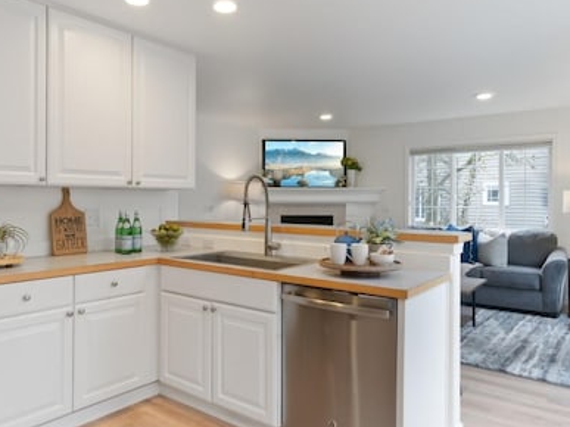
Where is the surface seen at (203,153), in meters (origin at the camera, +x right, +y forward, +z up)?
(-1.09, 6.23, 0.80)

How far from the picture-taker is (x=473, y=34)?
123 inches

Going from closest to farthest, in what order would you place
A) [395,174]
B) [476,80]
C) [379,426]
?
[379,426], [476,80], [395,174]

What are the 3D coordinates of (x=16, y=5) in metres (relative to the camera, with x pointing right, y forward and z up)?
(-1.43, 2.34, 1.11)

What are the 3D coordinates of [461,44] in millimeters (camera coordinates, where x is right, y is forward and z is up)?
(1212, 3335, 1172)

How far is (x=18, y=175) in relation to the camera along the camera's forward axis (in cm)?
243

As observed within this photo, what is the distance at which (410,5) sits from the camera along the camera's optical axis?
2.62 meters

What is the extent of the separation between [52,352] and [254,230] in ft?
4.53

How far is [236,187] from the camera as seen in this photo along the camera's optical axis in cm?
656

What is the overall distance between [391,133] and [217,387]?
5.24 meters

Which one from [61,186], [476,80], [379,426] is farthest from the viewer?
[476,80]

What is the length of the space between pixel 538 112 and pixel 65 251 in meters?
5.52

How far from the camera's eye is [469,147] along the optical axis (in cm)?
641

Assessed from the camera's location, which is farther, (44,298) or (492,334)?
(492,334)

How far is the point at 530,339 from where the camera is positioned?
14.5 ft

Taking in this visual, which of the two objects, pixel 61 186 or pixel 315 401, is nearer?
pixel 315 401

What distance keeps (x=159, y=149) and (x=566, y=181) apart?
15.9ft

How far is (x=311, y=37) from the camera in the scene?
314 cm

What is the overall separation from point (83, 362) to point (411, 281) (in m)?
1.73

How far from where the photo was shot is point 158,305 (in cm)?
288

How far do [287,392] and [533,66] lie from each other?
10.7ft

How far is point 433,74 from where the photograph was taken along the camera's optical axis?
13.6 ft

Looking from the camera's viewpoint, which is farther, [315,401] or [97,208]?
[97,208]
